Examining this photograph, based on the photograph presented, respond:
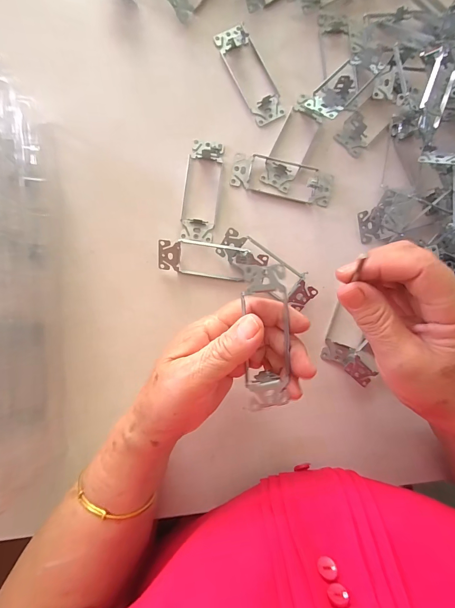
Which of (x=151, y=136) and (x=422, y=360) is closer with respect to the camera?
(x=422, y=360)

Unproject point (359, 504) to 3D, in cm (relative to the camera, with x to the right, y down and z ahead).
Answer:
(9.5, 14.5, 21.9)

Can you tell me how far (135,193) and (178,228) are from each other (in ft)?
0.197

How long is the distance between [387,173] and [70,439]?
0.426 metres

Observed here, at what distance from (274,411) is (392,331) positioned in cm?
16.8

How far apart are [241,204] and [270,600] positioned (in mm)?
312

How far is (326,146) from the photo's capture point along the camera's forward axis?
329mm

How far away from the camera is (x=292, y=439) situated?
31.8 cm

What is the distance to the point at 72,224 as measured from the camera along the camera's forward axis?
30.9cm

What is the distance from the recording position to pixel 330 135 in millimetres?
328

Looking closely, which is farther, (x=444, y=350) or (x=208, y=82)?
(x=208, y=82)

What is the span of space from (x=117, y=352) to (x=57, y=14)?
0.364 meters

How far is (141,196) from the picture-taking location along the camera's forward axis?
320mm

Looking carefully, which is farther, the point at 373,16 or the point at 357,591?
the point at 373,16

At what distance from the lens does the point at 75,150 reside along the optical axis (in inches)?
12.29

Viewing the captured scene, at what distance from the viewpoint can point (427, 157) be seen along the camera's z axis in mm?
292

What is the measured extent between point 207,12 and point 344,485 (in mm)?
469

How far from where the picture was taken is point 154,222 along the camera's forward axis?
318 mm

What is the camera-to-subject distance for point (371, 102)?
0.328m

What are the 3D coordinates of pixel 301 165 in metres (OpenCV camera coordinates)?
(0.079, -0.146, 0.321)

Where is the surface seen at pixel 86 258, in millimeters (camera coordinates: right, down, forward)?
(-144, -46, 309)
